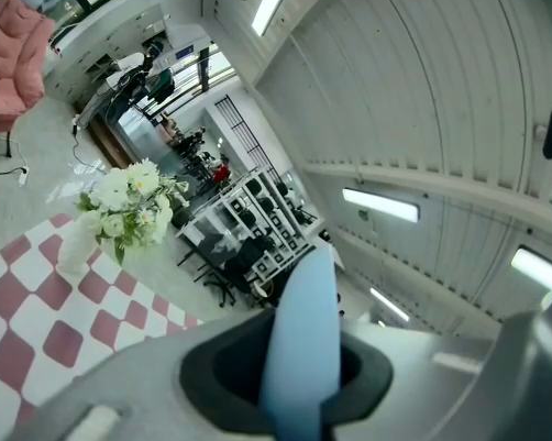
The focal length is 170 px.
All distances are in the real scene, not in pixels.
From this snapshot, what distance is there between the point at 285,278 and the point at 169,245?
95.70 inches

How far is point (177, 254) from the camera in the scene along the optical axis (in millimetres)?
2124

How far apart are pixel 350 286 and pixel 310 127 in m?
4.32

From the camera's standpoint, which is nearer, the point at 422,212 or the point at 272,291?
the point at 422,212

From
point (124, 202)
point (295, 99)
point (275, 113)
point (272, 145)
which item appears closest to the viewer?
point (124, 202)

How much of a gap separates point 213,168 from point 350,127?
14.076 feet

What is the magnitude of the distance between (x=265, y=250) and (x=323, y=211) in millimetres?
1843

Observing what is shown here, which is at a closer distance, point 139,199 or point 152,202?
point 139,199

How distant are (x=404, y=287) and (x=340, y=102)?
377.3 cm

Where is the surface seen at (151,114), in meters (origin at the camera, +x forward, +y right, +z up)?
(3.952, -3.826, 3.308)

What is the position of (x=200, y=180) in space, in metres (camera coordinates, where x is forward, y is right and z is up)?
(4.896, -2.355, 1.260)

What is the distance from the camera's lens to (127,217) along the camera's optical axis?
230 mm

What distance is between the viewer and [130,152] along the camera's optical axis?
212.7cm

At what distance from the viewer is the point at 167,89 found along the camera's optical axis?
3.09m

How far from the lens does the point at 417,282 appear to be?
242.3cm

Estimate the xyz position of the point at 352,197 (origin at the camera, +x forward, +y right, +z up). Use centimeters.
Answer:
(233.0, 113.0, 34.9)

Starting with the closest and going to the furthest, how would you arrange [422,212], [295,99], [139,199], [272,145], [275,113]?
[139,199] < [422,212] < [295,99] < [275,113] < [272,145]

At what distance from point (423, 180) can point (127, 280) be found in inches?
90.41

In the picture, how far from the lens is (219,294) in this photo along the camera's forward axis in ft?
7.88

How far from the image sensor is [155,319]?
0.40 meters

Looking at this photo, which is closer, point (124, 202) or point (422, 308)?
point (124, 202)

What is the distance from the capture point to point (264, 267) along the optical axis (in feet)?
11.13

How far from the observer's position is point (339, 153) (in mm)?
2509
